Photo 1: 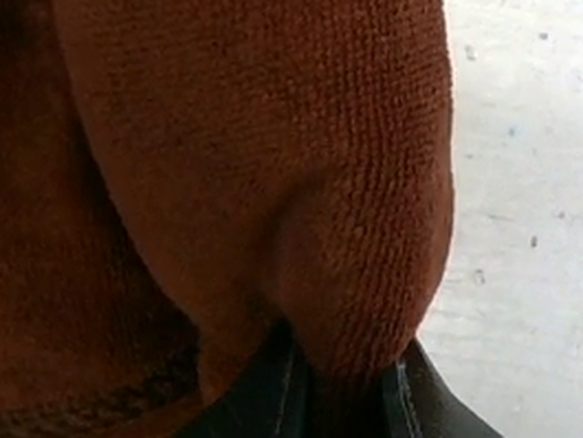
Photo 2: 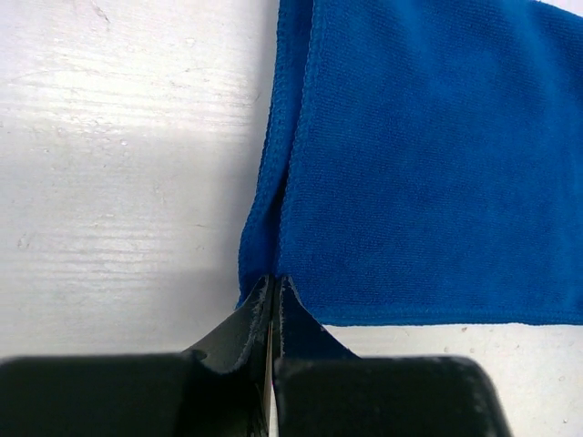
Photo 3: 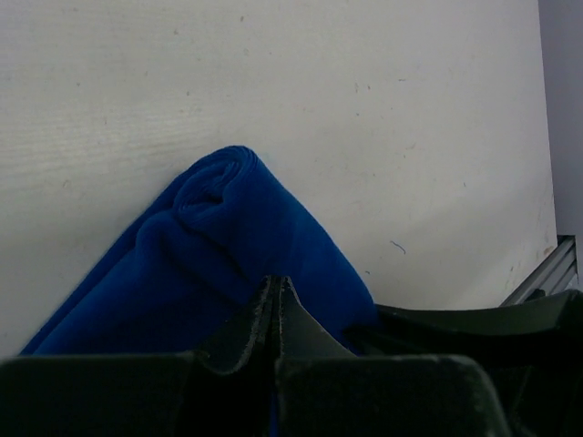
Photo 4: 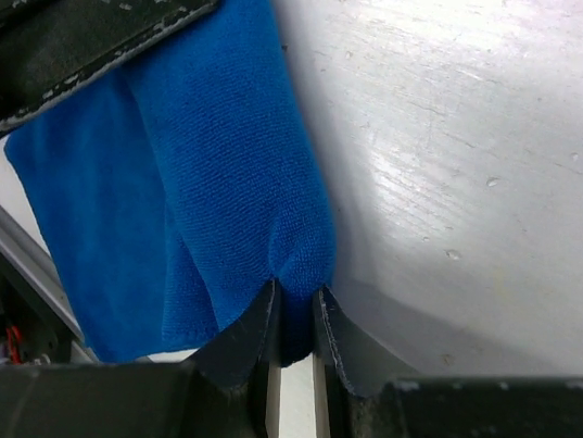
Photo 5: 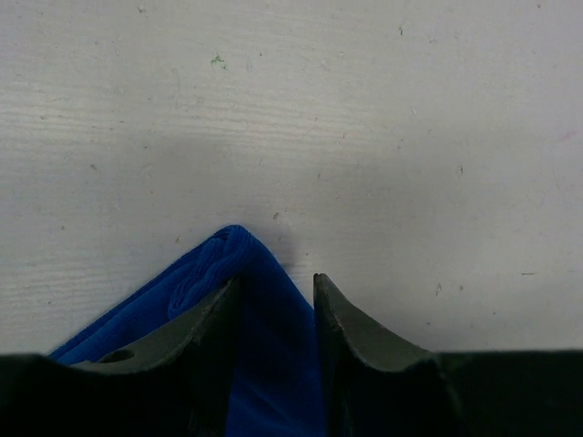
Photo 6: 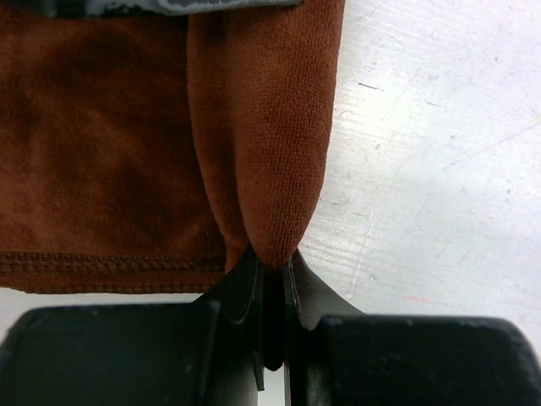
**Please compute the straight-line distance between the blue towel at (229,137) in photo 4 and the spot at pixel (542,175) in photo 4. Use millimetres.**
96 millimeters

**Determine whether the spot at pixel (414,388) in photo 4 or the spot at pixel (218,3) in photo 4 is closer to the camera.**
the spot at pixel (414,388) in photo 4

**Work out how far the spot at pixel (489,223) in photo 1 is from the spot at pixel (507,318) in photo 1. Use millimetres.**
22 millimeters

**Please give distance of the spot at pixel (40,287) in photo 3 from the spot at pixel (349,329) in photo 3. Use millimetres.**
152 millimeters

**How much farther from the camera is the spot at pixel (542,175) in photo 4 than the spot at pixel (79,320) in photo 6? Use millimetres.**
81 millimeters

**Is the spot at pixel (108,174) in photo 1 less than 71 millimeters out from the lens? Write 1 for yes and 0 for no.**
0

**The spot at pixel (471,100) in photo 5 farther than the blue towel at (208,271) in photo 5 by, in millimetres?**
29 millimeters

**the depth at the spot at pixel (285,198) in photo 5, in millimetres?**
163 millimeters

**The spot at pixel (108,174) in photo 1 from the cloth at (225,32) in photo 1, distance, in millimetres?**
30 millimeters

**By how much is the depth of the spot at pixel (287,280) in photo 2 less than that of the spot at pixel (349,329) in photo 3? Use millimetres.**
68 millimeters

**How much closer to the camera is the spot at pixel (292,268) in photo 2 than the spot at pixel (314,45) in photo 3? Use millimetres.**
87 millimeters

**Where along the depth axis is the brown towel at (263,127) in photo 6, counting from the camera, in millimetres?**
116 millimeters

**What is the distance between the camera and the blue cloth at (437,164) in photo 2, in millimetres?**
168 millimeters

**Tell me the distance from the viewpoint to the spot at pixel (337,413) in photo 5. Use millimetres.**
78 millimeters

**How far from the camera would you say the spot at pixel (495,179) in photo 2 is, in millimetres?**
179 millimeters

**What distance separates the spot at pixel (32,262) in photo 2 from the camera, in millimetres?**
137 millimeters

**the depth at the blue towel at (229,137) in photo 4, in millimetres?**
146 millimeters

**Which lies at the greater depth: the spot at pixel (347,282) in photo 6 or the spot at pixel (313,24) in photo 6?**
the spot at pixel (347,282) in photo 6

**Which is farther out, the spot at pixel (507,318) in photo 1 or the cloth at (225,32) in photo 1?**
the spot at pixel (507,318) in photo 1

